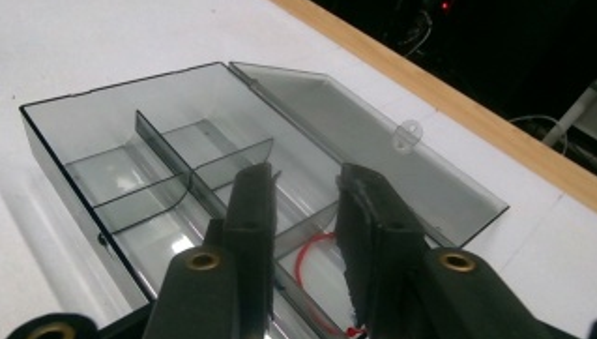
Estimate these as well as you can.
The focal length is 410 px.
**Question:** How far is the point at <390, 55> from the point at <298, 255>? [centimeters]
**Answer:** about 34.3 centimeters

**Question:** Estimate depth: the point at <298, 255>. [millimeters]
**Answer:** about 218 millimeters

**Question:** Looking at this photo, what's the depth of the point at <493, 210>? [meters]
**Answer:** about 0.292 meters

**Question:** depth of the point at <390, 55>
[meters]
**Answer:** about 0.490 meters

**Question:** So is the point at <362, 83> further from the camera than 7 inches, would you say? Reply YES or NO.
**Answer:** YES

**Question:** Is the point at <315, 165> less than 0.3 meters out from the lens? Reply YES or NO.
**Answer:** YES

